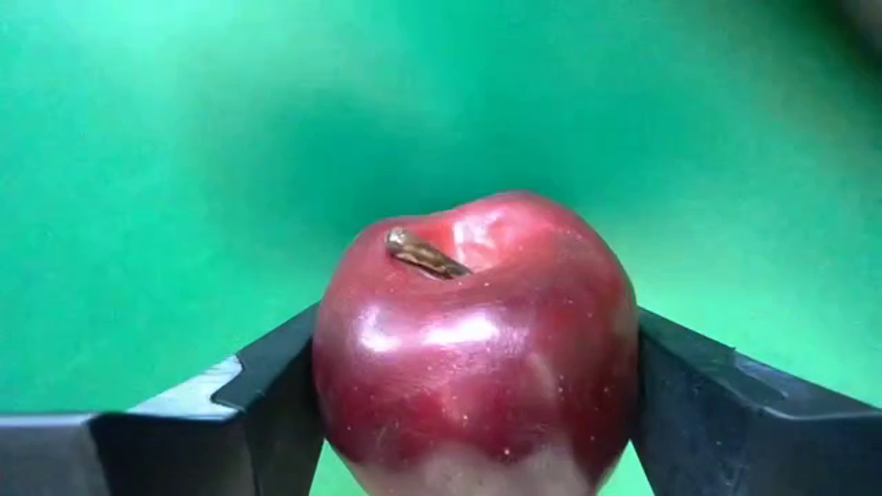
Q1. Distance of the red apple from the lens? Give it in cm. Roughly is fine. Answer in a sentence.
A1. Along the camera's viewing axis, the red apple is 7cm out.

